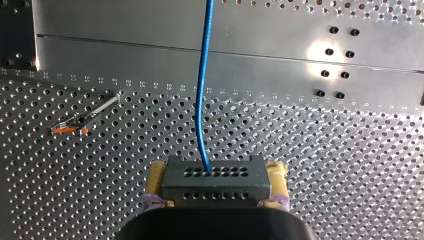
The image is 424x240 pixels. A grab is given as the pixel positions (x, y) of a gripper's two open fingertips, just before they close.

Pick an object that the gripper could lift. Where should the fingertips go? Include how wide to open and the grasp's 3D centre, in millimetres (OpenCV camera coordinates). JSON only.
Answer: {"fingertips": [[54, 119], [106, 124]], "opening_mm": 55, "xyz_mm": [-145, -7, 330]}

